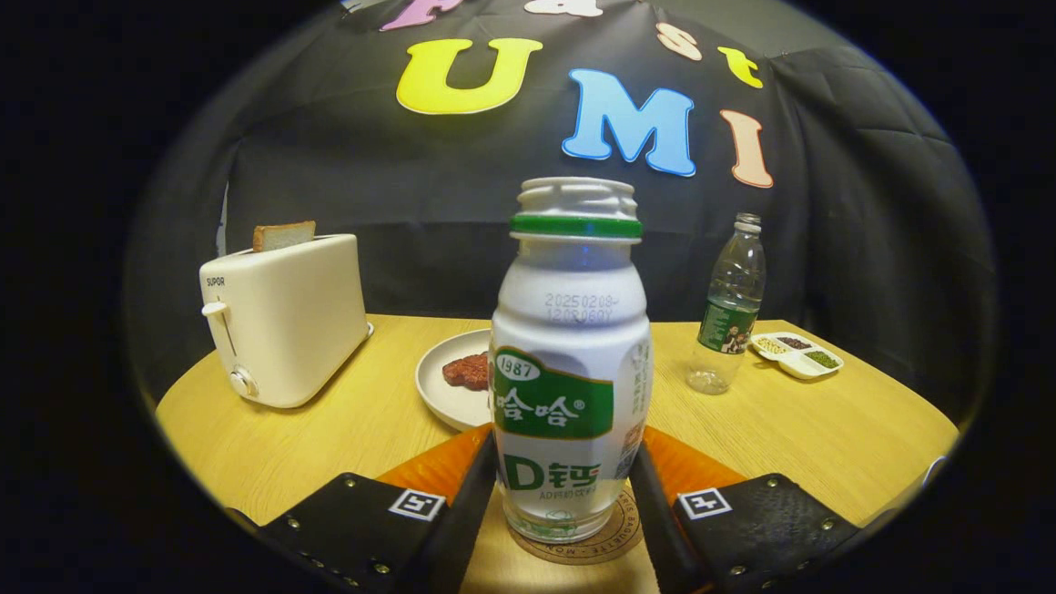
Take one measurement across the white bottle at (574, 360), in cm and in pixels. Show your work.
Physical size ≈ 4.9 cm
Edge pixels: (491, 360), (653, 360)
Size in the image = 653 - 491 = 162 px
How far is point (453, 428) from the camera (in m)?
0.23
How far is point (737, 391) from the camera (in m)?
0.30
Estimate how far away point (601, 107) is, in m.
0.52
